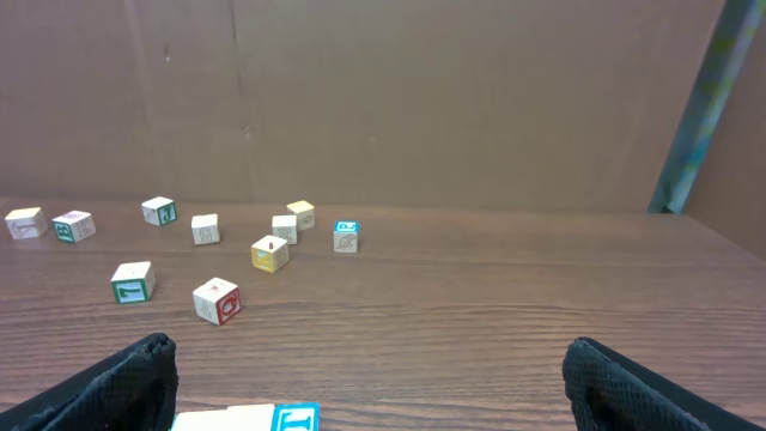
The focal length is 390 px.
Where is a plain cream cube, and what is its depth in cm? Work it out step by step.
Pixel: (25, 220)
Opposite edges: (24, 208), (28, 237)
Apparent size = √((28 - 24)² + (237 - 208)²) = 29 px
Actual size ≈ 3.8 cm
Depth = focal length × actual size / apparent size = 390 × 3.8 / 29 = 51.1 cm
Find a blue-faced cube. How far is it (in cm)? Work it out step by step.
Pixel: (347, 228)
Opposite edges: (346, 220), (346, 252)
Apparent size = 252 - 220 = 32 px
Actual size ≈ 4.0 cm
Depth = focal length × actual size / apparent size = 390 × 4.0 / 32 = 48.8 cm
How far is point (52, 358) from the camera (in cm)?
32.7
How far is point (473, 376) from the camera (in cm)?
32.3
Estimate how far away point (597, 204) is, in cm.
65.2
